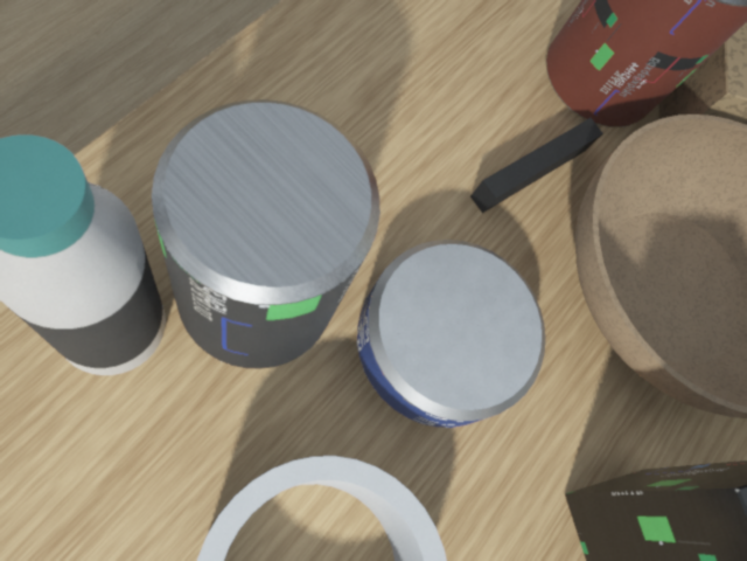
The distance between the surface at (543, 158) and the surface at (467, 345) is 124 mm.
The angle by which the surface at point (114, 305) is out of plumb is 0°.
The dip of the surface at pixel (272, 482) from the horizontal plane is 0°.
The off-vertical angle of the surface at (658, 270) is 90°.
